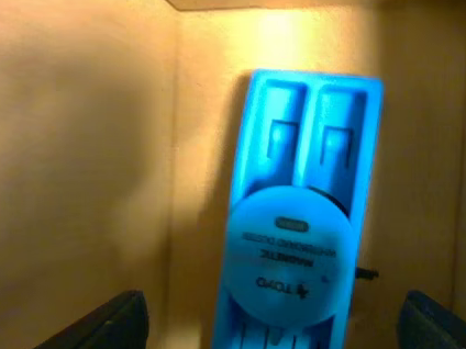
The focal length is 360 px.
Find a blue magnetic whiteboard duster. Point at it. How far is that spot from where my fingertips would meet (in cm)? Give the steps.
Where the fingertips would meet: pixel (266, 309), depth ≈ 9.5 cm
Blue magnetic whiteboard duster: pixel (307, 141), depth ≈ 13.8 cm
Ahead = object depth - fingertip depth = 13.8 - 9.5 = 4.3 cm
Right of the fingertips ≈ 1.5 cm
Down from the fingertips ≈ -5.0 cm
Distance = √(ahead² + right² + down²) = √(4.3² + 1.5² + (-5.0)²) = 6.8 cm
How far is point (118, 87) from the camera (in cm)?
13.3
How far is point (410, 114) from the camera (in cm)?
15.1
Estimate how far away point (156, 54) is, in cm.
15.4
